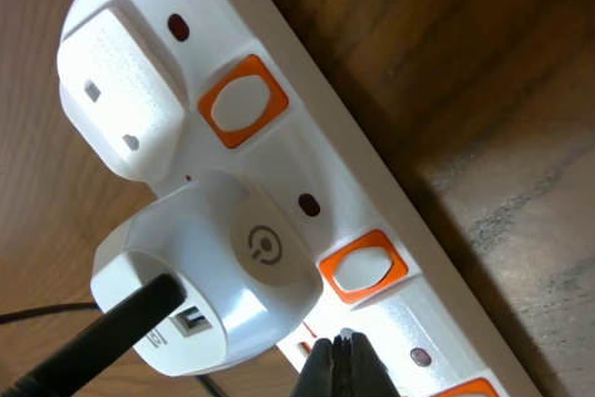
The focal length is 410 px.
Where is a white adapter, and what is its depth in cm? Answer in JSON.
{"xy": [214, 236], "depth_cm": 8.8}
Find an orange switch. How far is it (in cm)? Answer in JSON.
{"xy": [245, 101], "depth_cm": 10.4}
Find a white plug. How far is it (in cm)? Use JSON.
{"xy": [122, 106], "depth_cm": 11.7}
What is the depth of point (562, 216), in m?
0.103
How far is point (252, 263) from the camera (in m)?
0.089
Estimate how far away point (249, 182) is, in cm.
9.9
